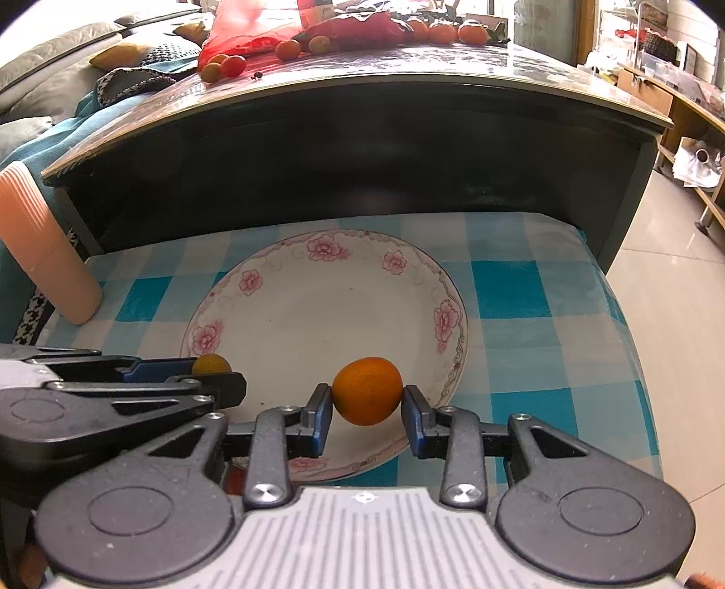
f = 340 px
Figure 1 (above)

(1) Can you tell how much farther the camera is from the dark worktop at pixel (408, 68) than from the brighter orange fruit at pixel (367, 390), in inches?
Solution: 2.5
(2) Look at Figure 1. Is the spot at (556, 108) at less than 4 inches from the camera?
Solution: no
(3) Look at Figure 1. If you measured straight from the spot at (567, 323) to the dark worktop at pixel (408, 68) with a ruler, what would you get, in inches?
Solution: 8.7
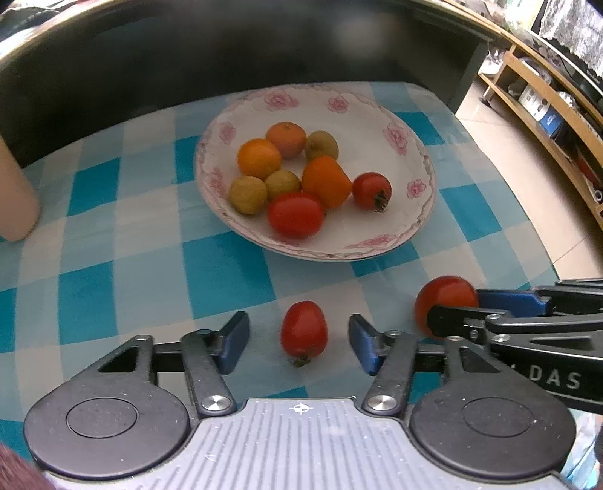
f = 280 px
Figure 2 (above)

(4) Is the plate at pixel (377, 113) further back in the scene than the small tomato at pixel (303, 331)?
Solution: yes
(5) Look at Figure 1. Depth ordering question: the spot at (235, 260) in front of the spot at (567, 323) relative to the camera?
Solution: no
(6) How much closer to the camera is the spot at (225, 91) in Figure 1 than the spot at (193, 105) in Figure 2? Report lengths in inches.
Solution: 1.3
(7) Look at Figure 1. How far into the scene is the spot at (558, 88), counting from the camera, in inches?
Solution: 6.6
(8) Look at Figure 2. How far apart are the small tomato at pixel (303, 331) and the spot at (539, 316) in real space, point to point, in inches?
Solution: 5.6
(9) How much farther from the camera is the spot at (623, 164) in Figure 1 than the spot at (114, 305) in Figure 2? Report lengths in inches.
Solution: 2.0
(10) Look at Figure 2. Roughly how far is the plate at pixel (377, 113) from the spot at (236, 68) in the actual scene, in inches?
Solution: 5.8
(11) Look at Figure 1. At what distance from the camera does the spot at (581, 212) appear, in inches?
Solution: 10.5
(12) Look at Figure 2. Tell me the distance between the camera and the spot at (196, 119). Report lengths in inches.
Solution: 9.7
